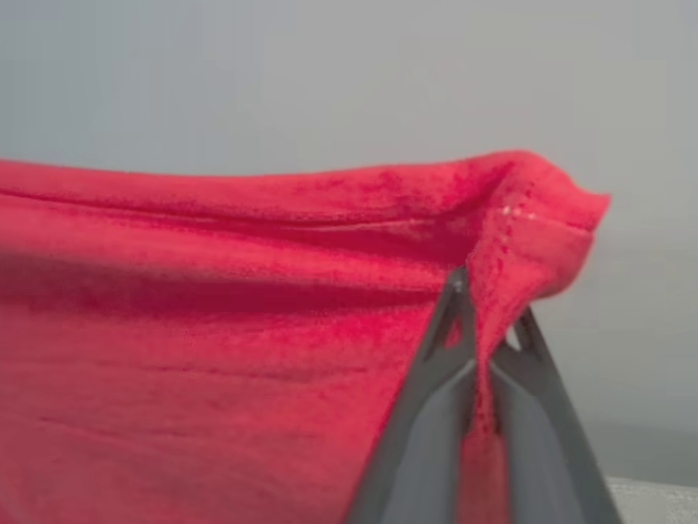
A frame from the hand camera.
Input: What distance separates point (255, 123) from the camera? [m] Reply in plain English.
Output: Roughly 0.450 m from the viewpoint.
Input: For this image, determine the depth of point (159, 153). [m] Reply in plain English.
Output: Around 0.515 m.
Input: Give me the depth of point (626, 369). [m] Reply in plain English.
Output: Its depth is about 0.496 m.
